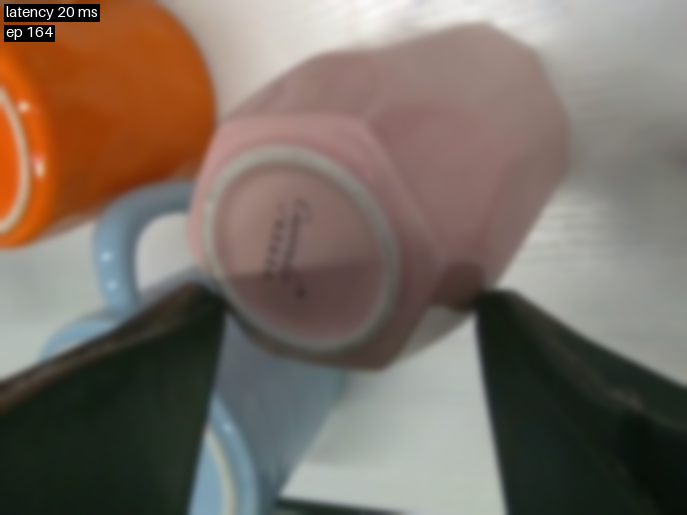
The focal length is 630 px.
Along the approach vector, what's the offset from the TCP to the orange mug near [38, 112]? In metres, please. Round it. 0.07 m
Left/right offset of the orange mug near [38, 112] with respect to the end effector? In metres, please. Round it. 0.10 m left
